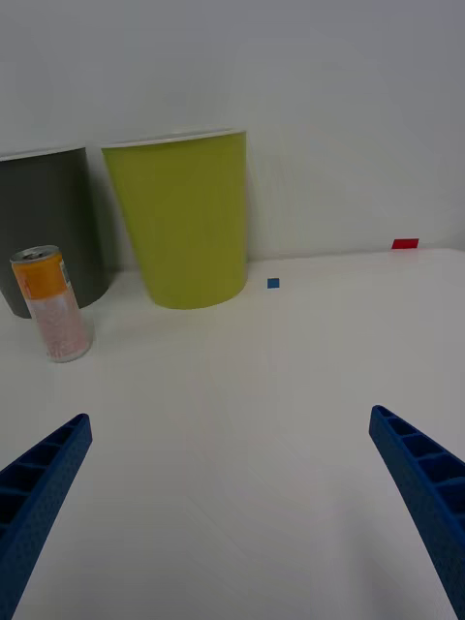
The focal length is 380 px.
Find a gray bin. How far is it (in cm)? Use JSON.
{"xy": [47, 227], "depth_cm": 51.3}
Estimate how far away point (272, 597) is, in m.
0.222
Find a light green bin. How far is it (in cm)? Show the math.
Position in the image: (182, 219)
Edges: (173, 138), (188, 309)
Span in pixels = sqrt((188 - 173)^2 + (309 - 138)^2) = 172 px
Real span: about 22.9 cm
Depth = focal length * real span / span in pixels = 380 * 22.9 / 172 = 50.6 cm
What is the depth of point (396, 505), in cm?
26.3
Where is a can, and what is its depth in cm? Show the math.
Position in the image: (51, 302)
Edges: (31, 248), (73, 359)
Span in pixels = sqrt((73 - 31)^2 + (359 - 248)^2) = 119 px
Real span: about 14.0 cm
Depth = focal length * real span / span in pixels = 380 * 14.0 / 119 = 44.7 cm
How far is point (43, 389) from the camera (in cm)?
42.0
